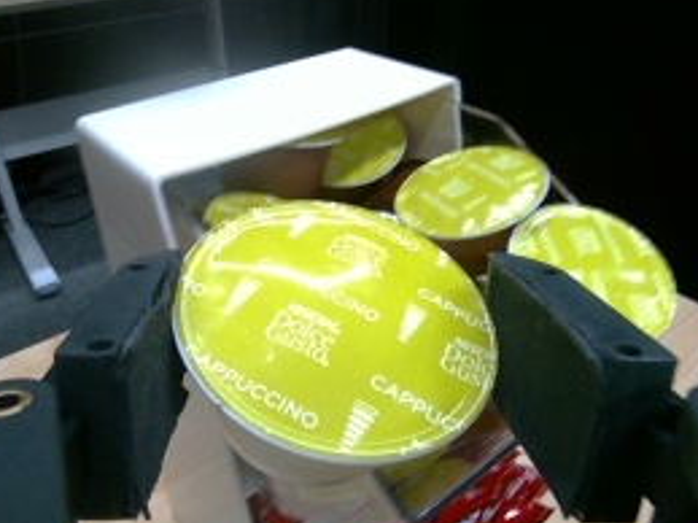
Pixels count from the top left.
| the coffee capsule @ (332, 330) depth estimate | 9.2 centimetres. |
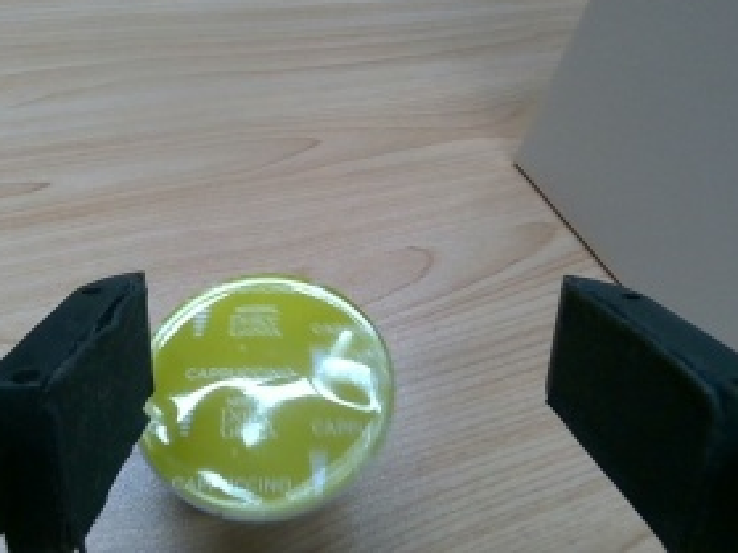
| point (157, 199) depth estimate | 18.5 centimetres. |
